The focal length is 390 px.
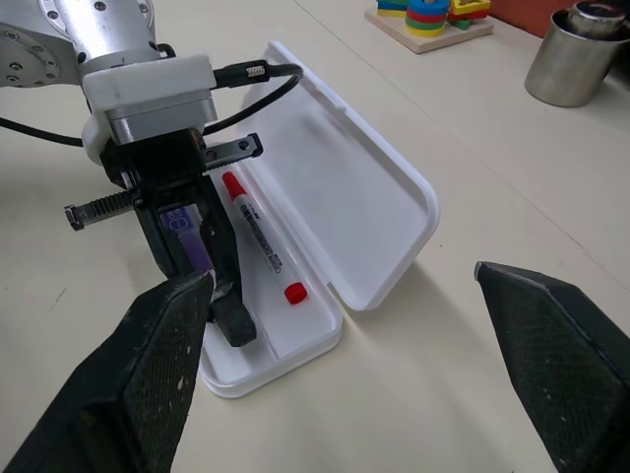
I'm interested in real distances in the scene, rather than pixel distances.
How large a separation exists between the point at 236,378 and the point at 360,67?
375 millimetres

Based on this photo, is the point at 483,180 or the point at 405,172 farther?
the point at 483,180

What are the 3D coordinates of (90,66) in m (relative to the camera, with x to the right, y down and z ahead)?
(-0.114, -0.088, 0.198)

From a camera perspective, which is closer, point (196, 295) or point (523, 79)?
point (196, 295)

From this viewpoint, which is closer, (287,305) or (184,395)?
(184,395)

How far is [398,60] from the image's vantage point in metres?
0.462

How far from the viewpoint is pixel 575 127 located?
0.396 meters

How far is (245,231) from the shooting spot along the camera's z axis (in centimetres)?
28.0

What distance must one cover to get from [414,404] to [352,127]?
0.159 meters

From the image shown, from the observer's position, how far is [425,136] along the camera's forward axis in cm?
37.1

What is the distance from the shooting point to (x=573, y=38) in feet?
1.178

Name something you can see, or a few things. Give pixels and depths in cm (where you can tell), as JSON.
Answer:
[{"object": "purple highlighter", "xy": [186, 234]}, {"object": "red marker", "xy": [258, 234], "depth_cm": 27.6}]

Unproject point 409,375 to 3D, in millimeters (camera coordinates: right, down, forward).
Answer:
(57, 81, 224)

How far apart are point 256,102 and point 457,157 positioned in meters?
0.189

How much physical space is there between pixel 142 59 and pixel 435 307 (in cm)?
22.6

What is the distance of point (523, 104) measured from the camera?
414 mm

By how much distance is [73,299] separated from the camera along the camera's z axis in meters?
0.247

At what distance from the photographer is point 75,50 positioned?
0.666 ft
